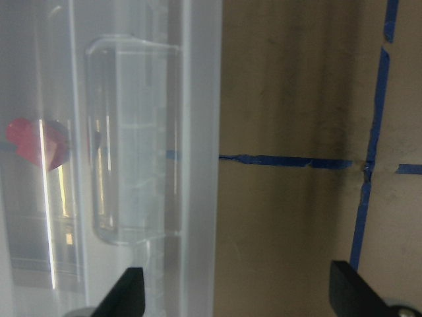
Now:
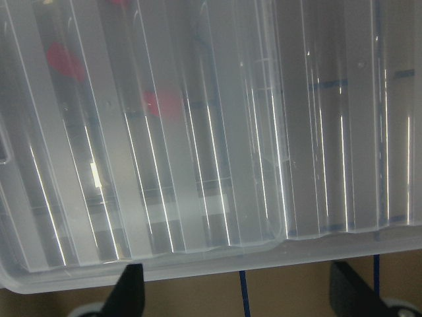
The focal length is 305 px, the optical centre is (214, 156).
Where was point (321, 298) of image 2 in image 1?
out of view
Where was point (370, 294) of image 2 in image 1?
on the gripper
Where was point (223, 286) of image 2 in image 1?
out of view
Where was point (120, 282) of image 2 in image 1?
on the gripper
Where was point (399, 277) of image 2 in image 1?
out of view
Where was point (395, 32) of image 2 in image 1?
[411, 107]
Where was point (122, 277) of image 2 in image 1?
on the gripper
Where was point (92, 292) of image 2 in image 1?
out of view
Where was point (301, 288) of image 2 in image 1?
out of view
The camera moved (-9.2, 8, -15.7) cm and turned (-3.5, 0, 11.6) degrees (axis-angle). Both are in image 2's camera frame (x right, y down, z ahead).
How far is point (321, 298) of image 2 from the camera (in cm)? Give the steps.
In image 1: out of view, so can't triangulate
Estimated depth ≈ 55.9 cm
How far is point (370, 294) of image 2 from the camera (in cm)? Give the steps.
In image 1: it moves with the camera, so can't triangulate
Estimated depth ≈ 11.3 cm
